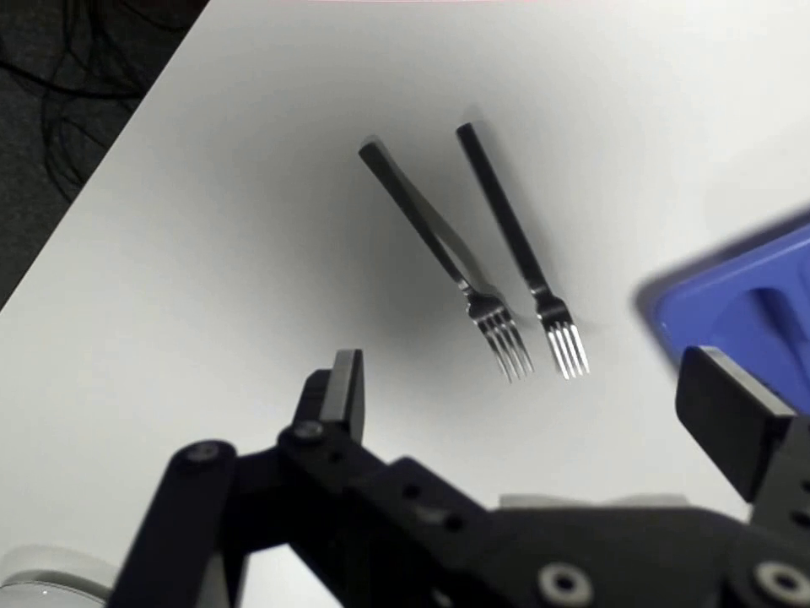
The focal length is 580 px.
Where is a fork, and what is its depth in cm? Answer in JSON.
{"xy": [488, 313], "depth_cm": 42.0}
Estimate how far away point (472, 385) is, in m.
0.461
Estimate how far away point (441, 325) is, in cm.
43.9
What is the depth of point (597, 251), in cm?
38.7
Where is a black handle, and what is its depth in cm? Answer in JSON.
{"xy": [467, 133], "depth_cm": 36.2}
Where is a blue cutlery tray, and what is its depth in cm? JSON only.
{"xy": [766, 302], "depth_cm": 38.0}
